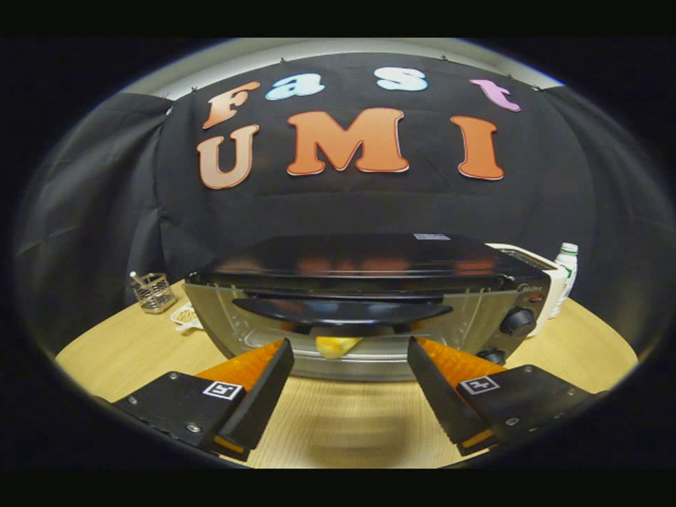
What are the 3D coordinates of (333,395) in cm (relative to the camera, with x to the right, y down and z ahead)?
(-0.8, 20.3, 23.8)

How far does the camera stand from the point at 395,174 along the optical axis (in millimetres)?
670

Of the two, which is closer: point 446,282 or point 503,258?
point 446,282

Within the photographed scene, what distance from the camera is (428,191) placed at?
26.24 inches

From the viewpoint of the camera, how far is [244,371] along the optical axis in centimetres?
9.8

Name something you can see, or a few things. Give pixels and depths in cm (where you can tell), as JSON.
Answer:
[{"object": "white appliance", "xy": [538, 261], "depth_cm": 30.7}, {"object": "small white dish", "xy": [186, 317], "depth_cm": 42.6}, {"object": "wooden table", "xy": [341, 423], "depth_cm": 19.0}, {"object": "bottle", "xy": [565, 278]}, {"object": "silver toaster oven", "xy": [377, 296], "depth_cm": 17.8}, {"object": "dark handle", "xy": [341, 310]}]

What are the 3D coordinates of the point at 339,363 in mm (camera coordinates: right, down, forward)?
(0, 143, 234)

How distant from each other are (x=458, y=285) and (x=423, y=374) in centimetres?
9.5

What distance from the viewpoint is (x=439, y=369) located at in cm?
9.5

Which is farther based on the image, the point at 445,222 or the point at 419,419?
the point at 445,222

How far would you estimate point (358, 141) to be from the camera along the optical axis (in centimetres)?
65.3

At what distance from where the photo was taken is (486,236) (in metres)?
0.671

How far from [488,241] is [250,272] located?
766 mm

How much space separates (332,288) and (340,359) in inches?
4.44

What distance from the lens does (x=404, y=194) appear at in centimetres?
68.7

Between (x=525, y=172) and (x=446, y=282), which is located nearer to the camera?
(x=446, y=282)

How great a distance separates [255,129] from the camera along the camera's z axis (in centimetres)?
69.5

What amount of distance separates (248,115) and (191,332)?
33.25 inches
